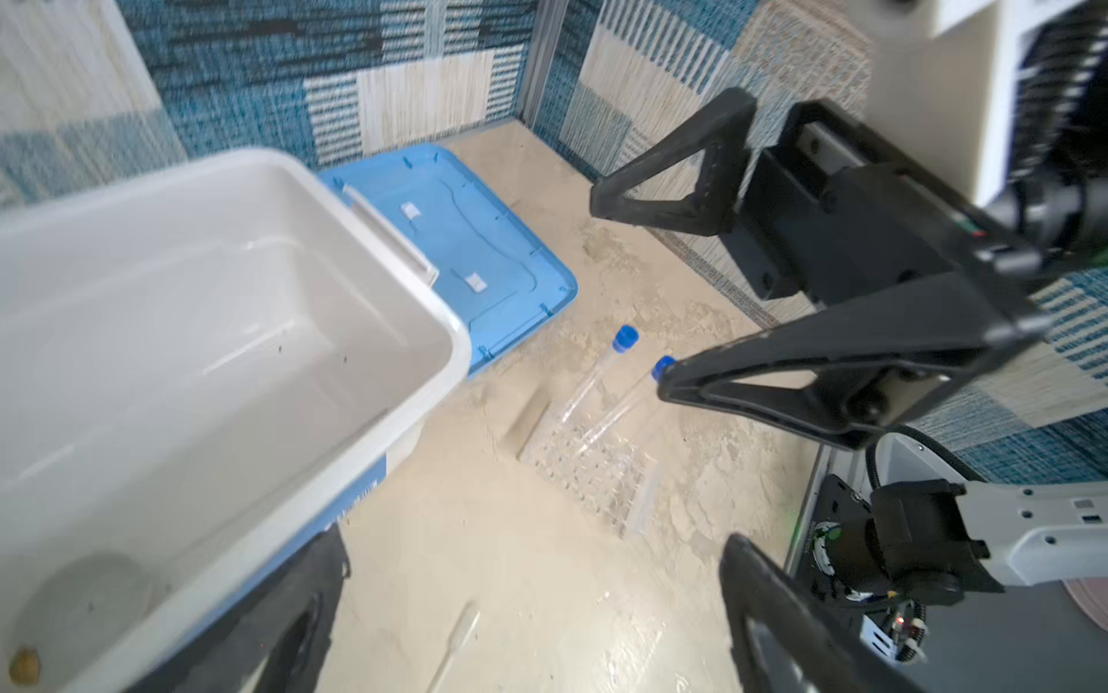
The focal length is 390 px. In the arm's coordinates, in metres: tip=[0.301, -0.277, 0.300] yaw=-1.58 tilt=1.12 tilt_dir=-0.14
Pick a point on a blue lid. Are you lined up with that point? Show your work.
Blue lid: pixel (505, 284)
Where the gripper would land if it went straight down: (435, 617)
Offset right in the image ≈ 0.046 m
Offset up in the image ≈ 0.341 m
Image right, in the arm's axes = (cos(yaw), sin(yaw)) = (cos(-1.58), sin(-1.58)) = (-0.009, -1.000)
Image up, in the arm's axes = (-sin(yaw), cos(yaw)) = (1.000, -0.009)
Move = offset right * image right + offset up * image up = 0.046 * (-0.009, -1.000) + 0.341 * (1.000, -0.009) = (0.341, -0.049) m
Goal = tip + move = (0.301, -0.277) + (0.341, -0.049) = (0.642, -0.326) m
Length of the move = sqrt(0.341^2 + (-0.049)^2) = 0.345 m
Lined up (within 0.02 m)? 0.345 >= 0.02, so no
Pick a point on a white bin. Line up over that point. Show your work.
White bin: pixel (228, 342)
Where the gripper would land if it went straight down: (435, 617)
Offset right in the image ≈ -0.219 m
Offset up in the image ≈ 0.199 m
Image right, in the arm's axes = (cos(yaw), sin(yaw)) = (cos(-1.58), sin(-1.58)) = (-0.009, -1.000)
Image up, in the arm's axes = (-sin(yaw), cos(yaw)) = (1.000, -0.009)
Move = offset right * image right + offset up * image up = -0.219 * (-0.009, -1.000) + 0.199 * (1.000, -0.009) = (0.201, 0.217) m
Goal = tip + move = (0.301, -0.277) + (0.201, 0.217) = (0.502, -0.060) m
Length of the move = sqrt(0.201^2 + 0.217^2) = 0.296 m
Lined up before the move (within 0.02 m)? 0.296 >= 0.02, so no
